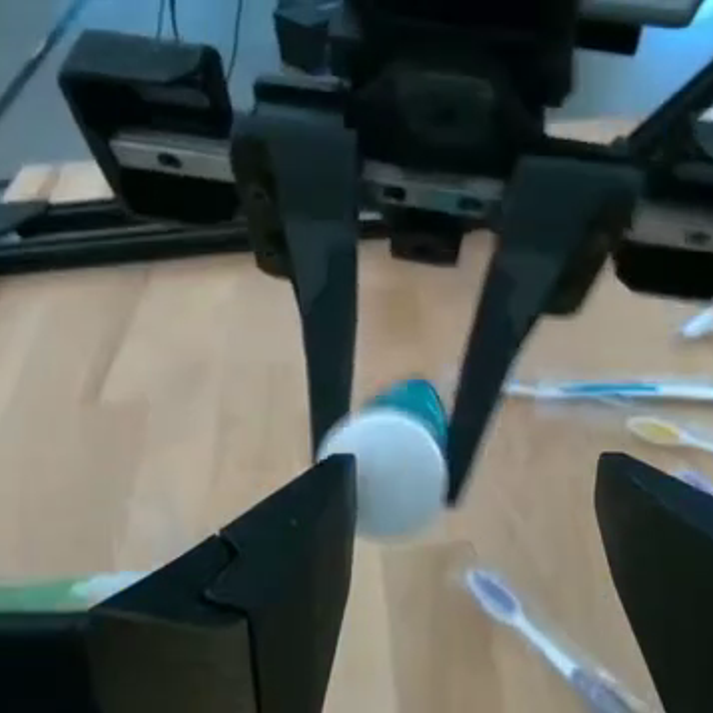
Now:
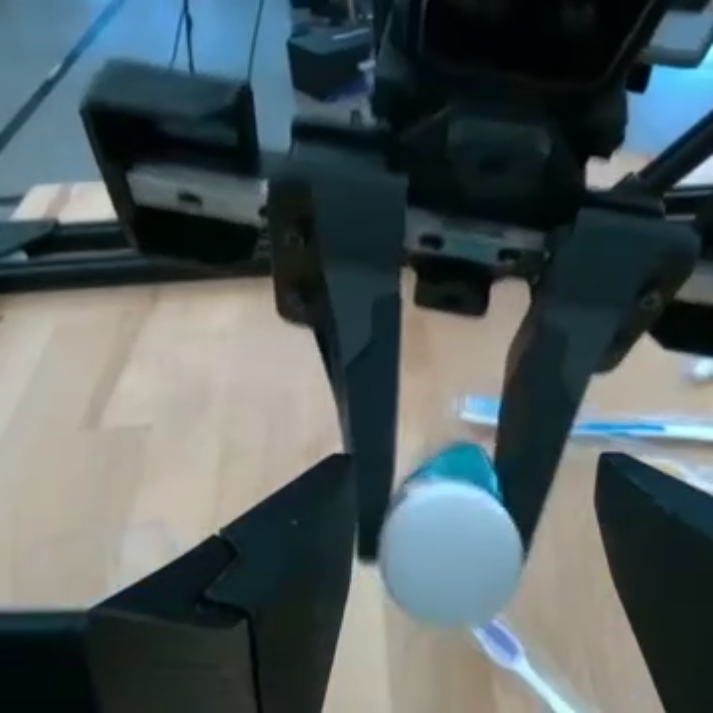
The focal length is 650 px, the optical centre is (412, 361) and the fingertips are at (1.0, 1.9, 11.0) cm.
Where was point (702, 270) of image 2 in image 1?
[656, 212]
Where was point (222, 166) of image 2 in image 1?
[199, 129]
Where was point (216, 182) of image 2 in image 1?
[194, 145]
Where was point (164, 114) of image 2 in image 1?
[136, 80]
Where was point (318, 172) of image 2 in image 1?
[275, 128]
